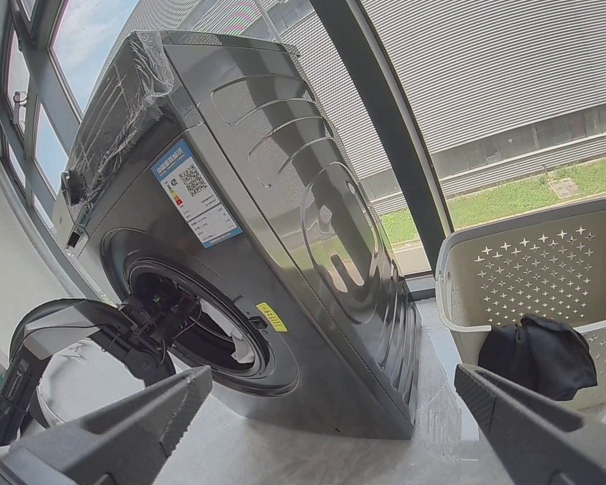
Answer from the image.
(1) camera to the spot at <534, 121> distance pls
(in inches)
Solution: 20 inches from the camera.
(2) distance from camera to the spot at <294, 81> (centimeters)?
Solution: Somewhere near 42 centimeters.
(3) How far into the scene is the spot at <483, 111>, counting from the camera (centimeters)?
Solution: About 55 centimeters from the camera.
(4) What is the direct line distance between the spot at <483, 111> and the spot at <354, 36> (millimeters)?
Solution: Around 400 millimeters, point to point.
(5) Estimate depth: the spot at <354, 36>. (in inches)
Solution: Somewhere near 17 inches.
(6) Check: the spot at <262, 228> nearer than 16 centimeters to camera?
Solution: No.
